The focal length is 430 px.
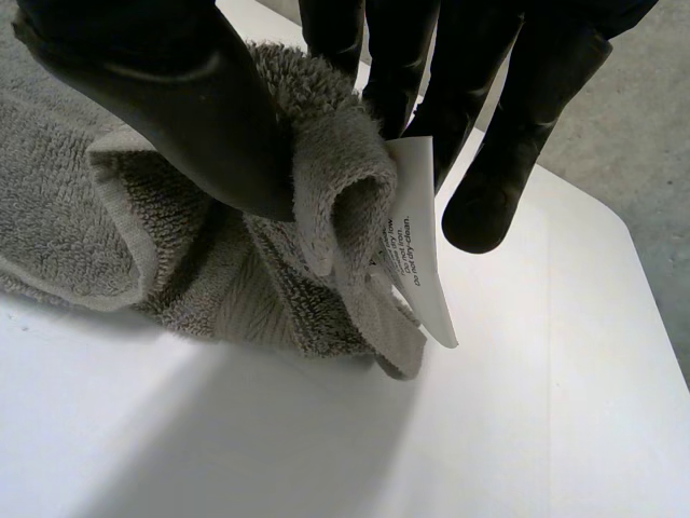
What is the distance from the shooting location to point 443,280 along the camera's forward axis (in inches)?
11.55

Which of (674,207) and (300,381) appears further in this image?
(674,207)

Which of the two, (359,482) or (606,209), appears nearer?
(359,482)

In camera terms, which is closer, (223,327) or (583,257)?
(223,327)

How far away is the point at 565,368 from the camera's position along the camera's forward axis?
28.1cm

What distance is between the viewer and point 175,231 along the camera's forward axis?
0.542 feet

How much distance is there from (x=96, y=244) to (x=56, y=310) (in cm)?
3.0

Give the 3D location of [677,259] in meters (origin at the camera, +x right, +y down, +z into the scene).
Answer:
(0.488, 0.006, 0.610)

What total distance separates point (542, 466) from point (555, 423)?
34 millimetres

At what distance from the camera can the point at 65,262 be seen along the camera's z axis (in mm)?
168

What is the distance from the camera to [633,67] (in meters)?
0.527

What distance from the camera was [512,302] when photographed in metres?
0.310

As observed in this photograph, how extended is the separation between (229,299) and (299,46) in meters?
0.506

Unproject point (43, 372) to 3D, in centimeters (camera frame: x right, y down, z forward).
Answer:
(-10.5, 4.1, 14.8)

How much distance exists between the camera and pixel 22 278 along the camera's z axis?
16.4 cm

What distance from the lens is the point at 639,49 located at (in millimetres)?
516
